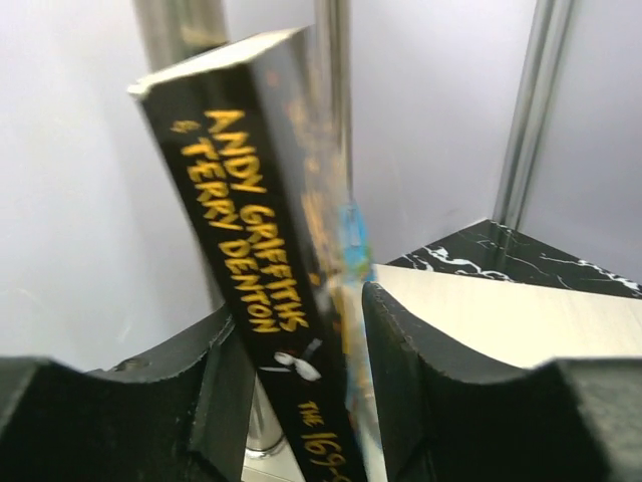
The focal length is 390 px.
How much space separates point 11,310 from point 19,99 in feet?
0.46

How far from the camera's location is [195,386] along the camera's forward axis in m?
0.07

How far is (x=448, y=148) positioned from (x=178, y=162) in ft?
1.40

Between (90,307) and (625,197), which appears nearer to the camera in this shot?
(90,307)

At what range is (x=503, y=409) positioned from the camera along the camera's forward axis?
0.154 ft

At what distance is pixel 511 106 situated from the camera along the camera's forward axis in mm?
476

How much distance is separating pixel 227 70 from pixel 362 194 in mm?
347

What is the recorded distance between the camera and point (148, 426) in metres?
0.05

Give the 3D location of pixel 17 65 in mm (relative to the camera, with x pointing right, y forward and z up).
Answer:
(-169, 214, 99)

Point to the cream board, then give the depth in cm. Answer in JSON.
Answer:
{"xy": [502, 312], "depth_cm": 28.7}

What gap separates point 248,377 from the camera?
4.60 inches

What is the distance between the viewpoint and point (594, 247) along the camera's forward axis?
0.47m

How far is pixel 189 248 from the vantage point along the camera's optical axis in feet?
1.04

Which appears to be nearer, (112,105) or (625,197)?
(112,105)

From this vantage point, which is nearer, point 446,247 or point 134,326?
point 134,326

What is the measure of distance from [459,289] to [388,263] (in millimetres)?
153

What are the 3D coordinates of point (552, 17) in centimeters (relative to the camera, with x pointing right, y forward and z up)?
(24.8, 41.8, 24.5)

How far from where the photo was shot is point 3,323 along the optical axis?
265mm
